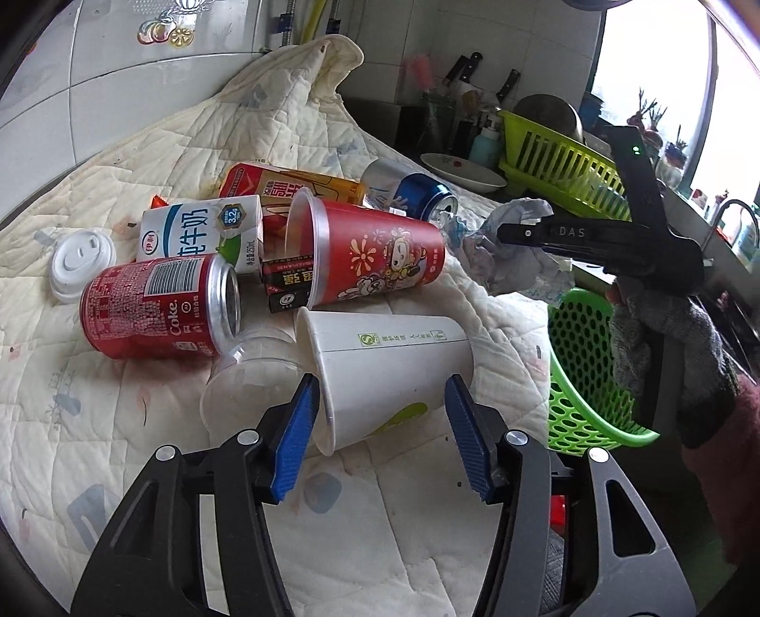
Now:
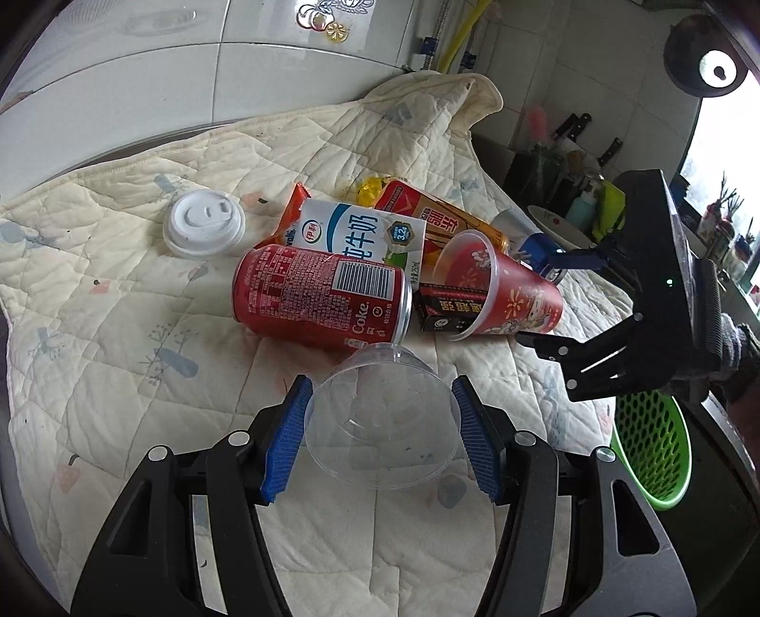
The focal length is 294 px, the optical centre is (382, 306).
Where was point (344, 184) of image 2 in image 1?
[208, 184]
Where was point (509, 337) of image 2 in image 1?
[387, 295]
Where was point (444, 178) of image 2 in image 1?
[317, 148]
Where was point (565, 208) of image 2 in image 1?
[468, 149]
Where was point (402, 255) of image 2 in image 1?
[236, 238]
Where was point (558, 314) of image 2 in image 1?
[439, 255]
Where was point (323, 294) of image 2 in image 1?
[138, 304]
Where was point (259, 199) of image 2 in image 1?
[128, 224]
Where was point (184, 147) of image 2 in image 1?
[50, 198]
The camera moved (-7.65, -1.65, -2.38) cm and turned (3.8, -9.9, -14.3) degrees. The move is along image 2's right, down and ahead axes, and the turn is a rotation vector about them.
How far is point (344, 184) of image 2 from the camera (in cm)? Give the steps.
Same point in image 1: (208, 184)
Lens distortion: too large to triangulate
Depth ~ 38.7 cm
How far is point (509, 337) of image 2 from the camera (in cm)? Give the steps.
Same point in image 1: (387, 295)
Lens distortion: too large to triangulate
Depth ~ 26.8 cm
